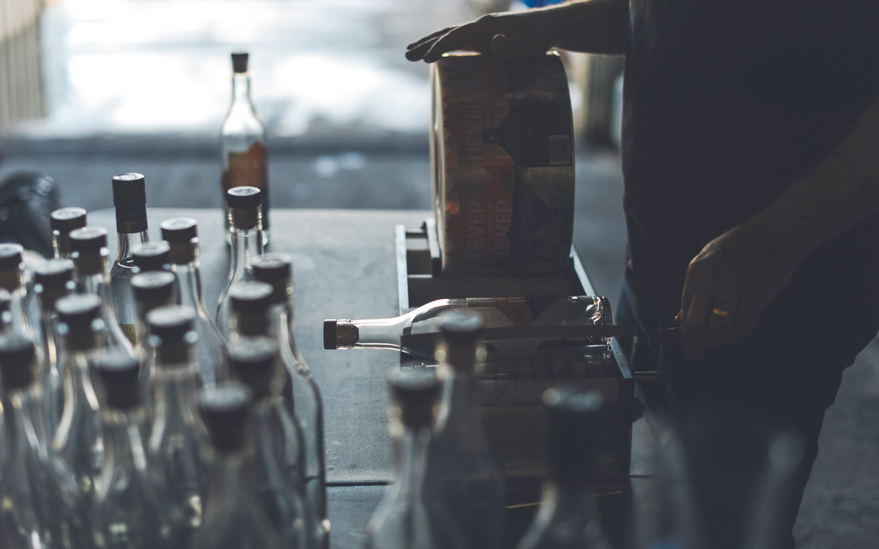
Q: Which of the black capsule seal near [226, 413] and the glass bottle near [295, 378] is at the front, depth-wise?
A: the black capsule seal
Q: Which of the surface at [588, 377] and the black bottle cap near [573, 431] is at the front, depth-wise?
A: the black bottle cap near [573, 431]
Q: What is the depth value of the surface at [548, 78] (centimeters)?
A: 129.7cm
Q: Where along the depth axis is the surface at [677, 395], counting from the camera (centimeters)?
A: 132.9cm
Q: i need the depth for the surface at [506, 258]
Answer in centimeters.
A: 129.7cm
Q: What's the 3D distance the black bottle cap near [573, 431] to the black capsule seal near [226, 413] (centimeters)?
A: 21.1cm
